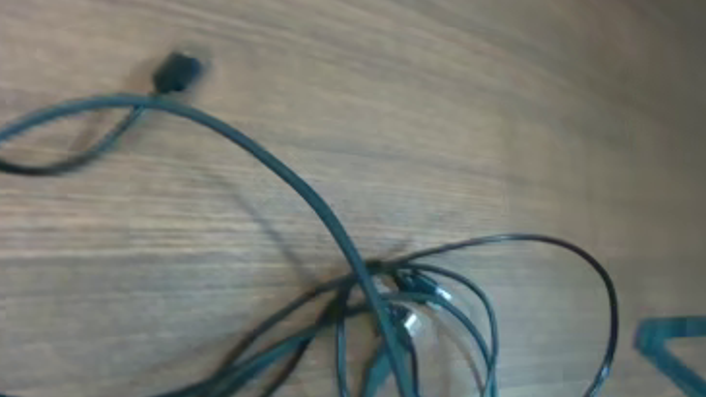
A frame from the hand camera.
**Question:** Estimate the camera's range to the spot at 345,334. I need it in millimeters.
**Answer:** It's roughly 304 millimeters from the lens.

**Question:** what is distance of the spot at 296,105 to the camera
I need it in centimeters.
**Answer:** Estimated at 31.7 centimeters.

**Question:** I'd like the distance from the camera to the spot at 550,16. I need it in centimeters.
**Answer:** Around 51.9 centimeters.

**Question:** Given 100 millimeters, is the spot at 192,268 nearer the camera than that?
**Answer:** no

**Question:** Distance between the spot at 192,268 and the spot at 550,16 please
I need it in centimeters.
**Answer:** Roughly 38.7 centimeters in a straight line.

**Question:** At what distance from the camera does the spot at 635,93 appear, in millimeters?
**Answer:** It's roughly 601 millimeters from the lens.

